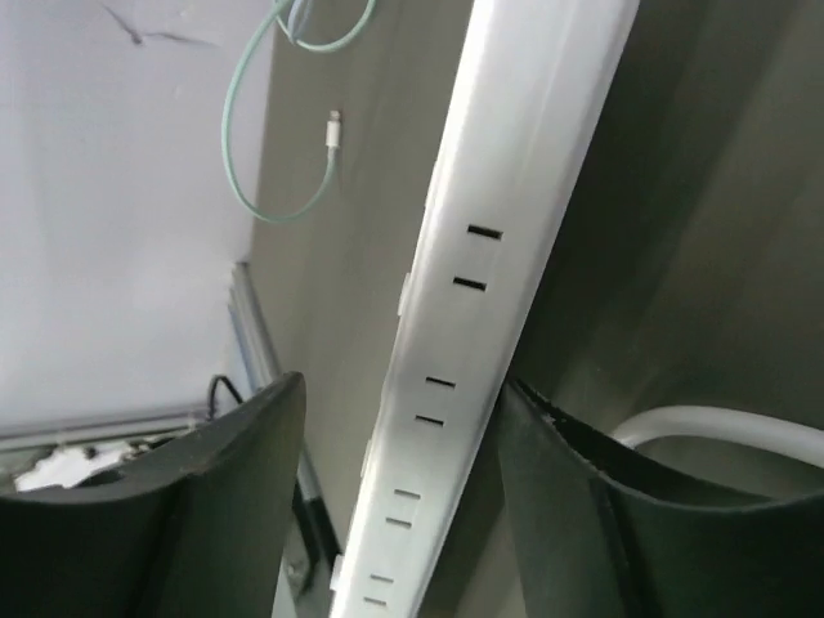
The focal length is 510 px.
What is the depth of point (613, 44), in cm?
9.7
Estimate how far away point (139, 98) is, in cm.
51.2
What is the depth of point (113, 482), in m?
0.070
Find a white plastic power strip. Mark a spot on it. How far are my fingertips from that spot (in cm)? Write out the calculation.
Where the fingertips would meet: pixel (399, 381), depth ≈ 14.9 cm
White plastic power strip: pixel (538, 61), depth ≈ 9.9 cm
Ahead = object depth - fingertip depth = 9.9 - 14.9 = -5.0 cm
Right of the fingertips ≈ 2.9 cm
Down from the fingertips ≈ -7.0 cm
Straight-line distance = √(ahead² + right² + down²) = √((-5.0)² + 2.9² + (-7.0)²) = 9.1 cm
